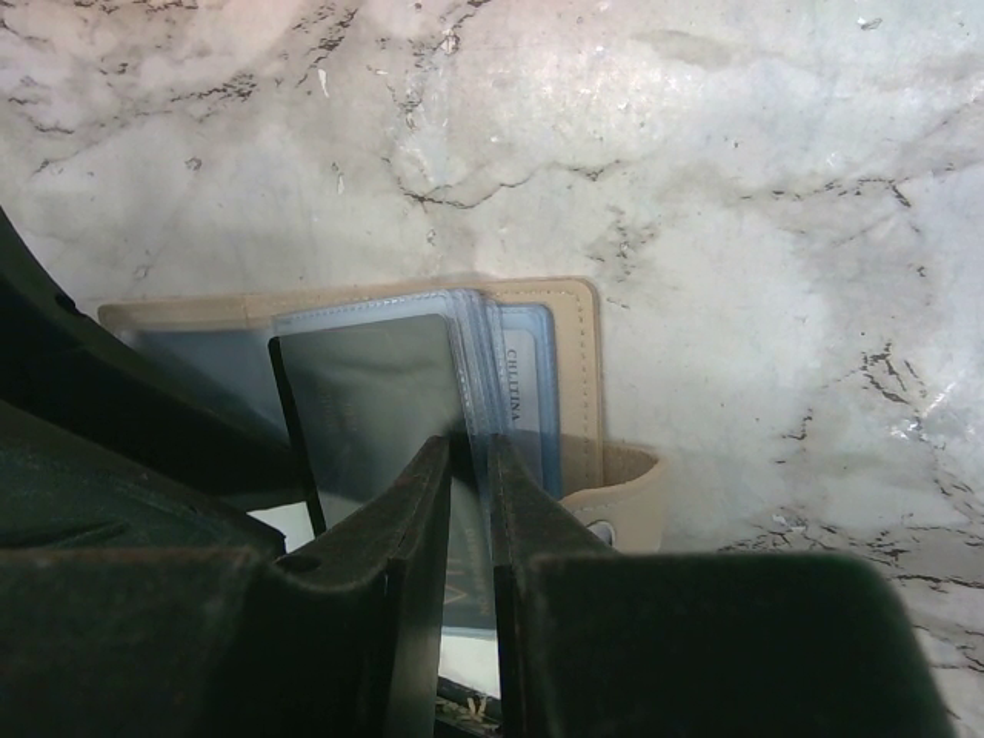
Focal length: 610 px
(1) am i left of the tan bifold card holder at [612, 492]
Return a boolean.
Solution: True
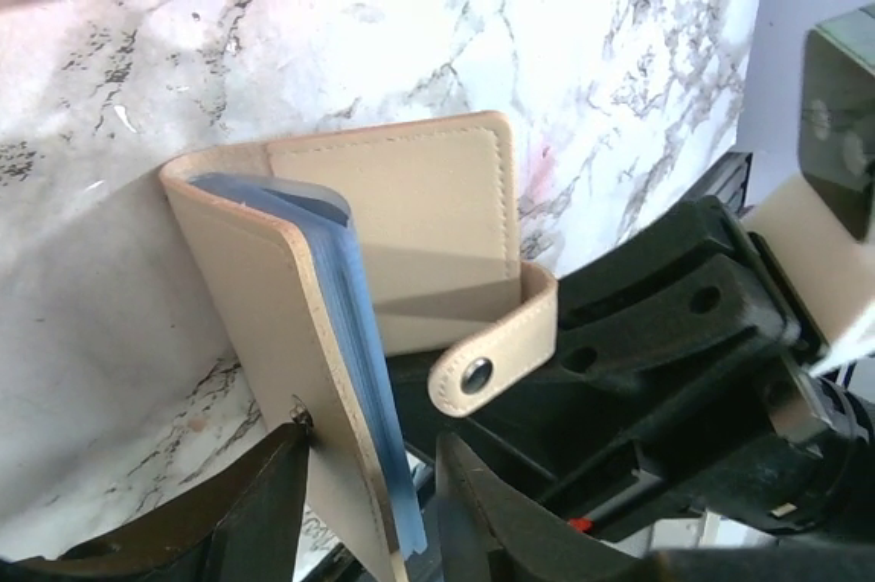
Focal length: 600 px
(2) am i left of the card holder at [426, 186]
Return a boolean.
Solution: True
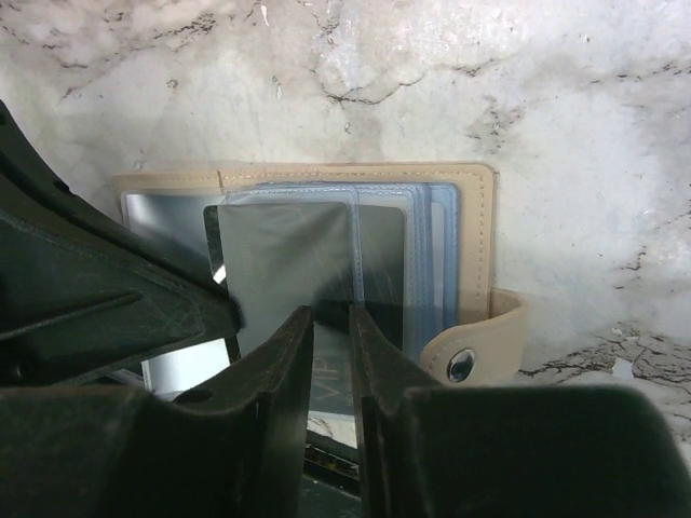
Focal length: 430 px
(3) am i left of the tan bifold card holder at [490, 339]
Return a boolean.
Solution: True
